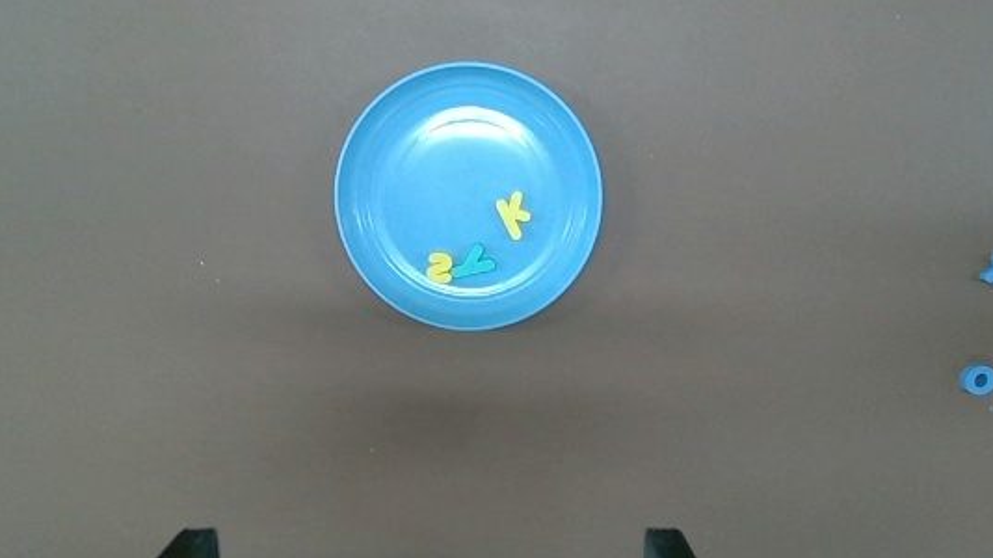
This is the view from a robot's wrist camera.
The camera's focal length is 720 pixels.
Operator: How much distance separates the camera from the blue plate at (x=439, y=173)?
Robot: 54.7 centimetres
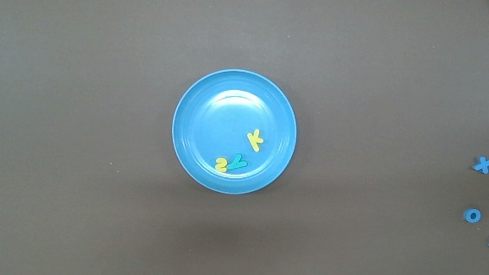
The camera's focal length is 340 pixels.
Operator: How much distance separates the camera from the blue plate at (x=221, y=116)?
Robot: 54.6 centimetres
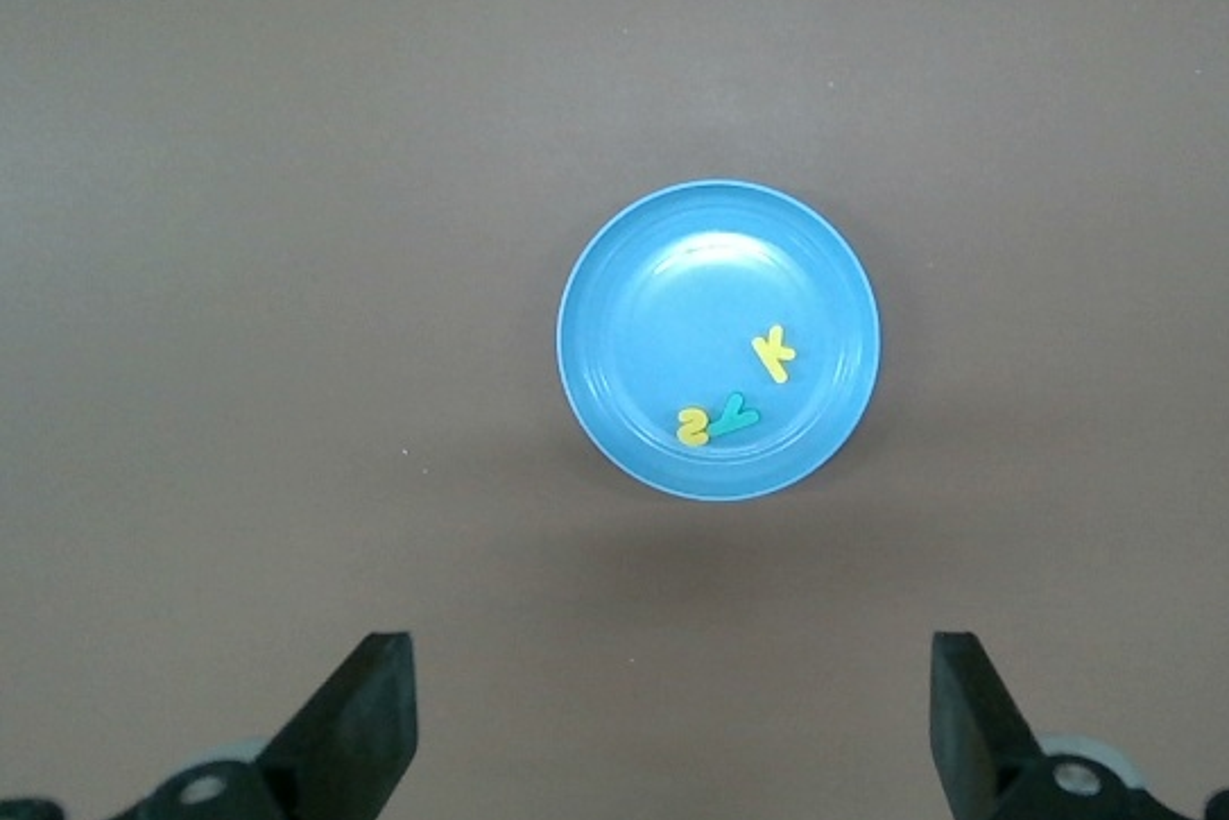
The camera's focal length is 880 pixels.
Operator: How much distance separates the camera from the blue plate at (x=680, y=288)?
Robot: 55.4 centimetres
